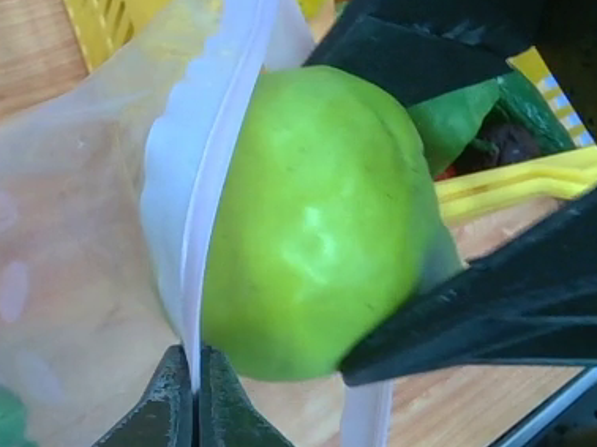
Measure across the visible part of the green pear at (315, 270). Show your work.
Actual span ≈ 6.7 cm
Edge pixels: (284, 379), (369, 83)
Span in pixels = sqrt((369 - 284)^2 + (379 - 83)^2) = 308 px
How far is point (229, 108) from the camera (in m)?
0.132
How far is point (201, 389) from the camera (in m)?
0.118
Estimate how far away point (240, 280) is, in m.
0.139
